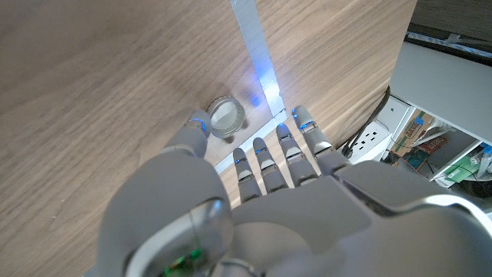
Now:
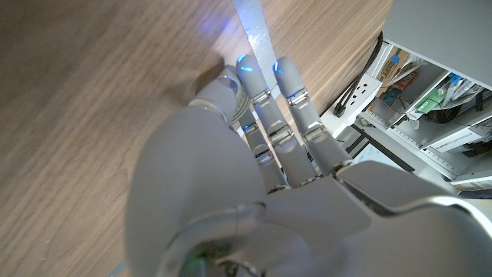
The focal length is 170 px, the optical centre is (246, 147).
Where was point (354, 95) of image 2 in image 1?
[362, 141]
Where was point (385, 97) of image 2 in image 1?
[410, 158]
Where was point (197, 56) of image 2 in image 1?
[212, 73]
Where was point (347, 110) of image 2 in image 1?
[355, 153]
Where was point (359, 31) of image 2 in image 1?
[363, 82]
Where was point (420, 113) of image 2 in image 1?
[451, 181]
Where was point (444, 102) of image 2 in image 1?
[479, 173]
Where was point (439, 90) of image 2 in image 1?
[471, 159]
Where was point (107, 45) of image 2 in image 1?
[150, 53]
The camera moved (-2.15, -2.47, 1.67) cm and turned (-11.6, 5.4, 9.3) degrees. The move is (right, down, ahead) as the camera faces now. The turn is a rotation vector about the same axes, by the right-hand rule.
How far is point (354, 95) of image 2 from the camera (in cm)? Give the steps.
In image 1: (362, 141)
Lens distortion: small, but non-square pixels can throw off triangulation
Estimated depth ≈ 36.1 cm
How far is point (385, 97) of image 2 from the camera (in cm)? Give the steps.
In image 1: (410, 158)
Lens distortion: small
Without the rotation = (410, 158) rotated by (11.6, -5.4, -9.3) degrees = (382, 100)
Disparity in x = 382 − 385 = -3 px, too small to triangulate
Estimated depth ≈ 174.5 cm
